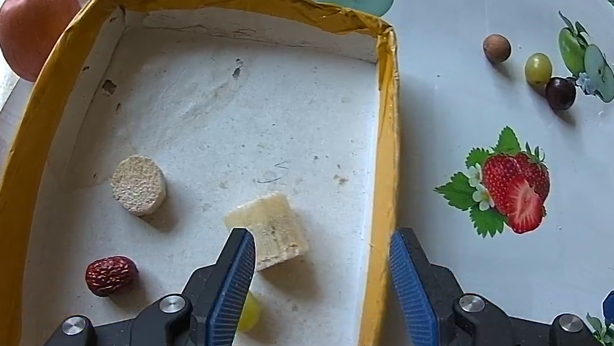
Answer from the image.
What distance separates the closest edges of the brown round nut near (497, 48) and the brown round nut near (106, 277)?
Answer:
About 26.0 cm
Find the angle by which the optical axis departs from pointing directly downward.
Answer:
About 17°
